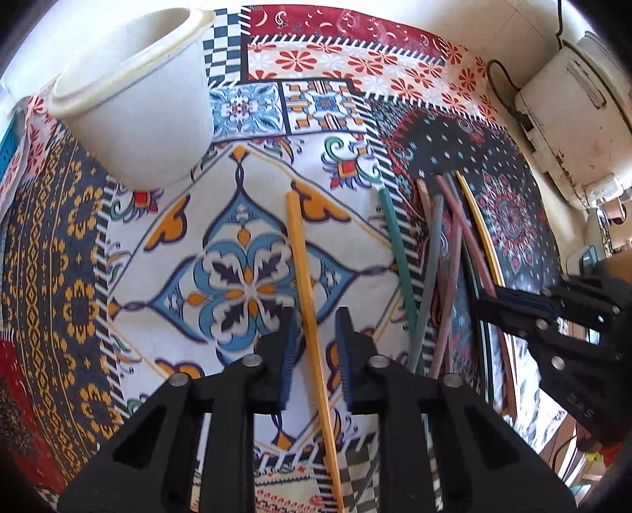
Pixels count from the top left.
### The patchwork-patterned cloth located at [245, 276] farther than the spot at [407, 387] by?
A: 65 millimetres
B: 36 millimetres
A

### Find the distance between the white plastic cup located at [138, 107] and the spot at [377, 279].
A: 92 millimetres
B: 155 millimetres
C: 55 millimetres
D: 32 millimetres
B

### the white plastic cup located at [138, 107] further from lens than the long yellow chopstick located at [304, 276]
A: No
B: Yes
A

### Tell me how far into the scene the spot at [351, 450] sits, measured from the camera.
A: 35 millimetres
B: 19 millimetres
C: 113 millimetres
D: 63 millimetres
C

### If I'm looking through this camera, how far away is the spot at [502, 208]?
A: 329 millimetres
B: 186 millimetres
B

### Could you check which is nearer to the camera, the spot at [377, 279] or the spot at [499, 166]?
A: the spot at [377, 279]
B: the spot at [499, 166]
A

